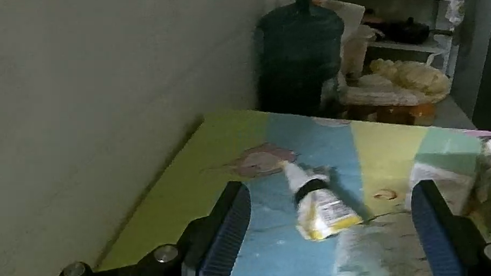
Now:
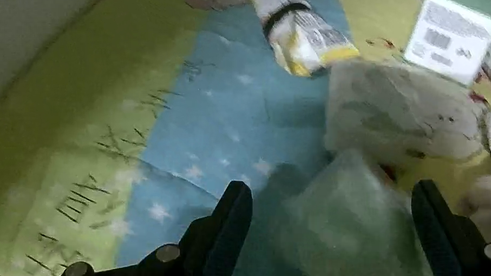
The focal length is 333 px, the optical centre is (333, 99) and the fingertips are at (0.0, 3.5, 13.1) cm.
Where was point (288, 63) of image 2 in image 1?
[307, 232]
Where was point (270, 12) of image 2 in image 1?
[297, 188]
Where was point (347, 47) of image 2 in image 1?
[350, 217]
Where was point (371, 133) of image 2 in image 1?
out of view
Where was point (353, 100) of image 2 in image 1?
[347, 264]
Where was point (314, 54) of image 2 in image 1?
[326, 226]
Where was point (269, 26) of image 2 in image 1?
[296, 199]
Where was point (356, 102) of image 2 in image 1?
[349, 265]
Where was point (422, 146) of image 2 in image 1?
out of view
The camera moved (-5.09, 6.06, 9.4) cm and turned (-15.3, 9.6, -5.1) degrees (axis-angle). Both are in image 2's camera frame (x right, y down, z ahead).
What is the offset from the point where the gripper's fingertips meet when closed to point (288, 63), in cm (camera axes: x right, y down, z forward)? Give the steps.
In image 1: (307, 232)
Lens distortion: too large to triangulate
Estimated depth: about 20.5 cm
Right of the camera = (x - centre x) * depth / focal length = (288 - 333) * 20.5 / 333 = -2.8 cm
Down from the camera = (y - centre y) * depth / focal length = (63 - 99) * 20.5 / 333 = -2.2 cm
From the fingertips = (right, down, depth) - fingertips = (-2.8, -2.2, 20.5) - (0.0, 3.5, 13.1) = (-2.8, -5.7, 7.4) cm
Between the fingers? no
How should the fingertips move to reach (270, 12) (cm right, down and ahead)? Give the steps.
In image 1: (297, 188)
Lens distortion: too large to triangulate
Estimated depth: about 24.3 cm
Right of the camera: about -4.8 cm
Down from the camera: about -6.6 cm
From the fingertips = (right, down, depth) - fingertips = (-4.8, -6.6, 24.3) - (0.0, 3.5, 13.1) = (-4.8, -10.1, 11.2) cm
Between the fingers? no
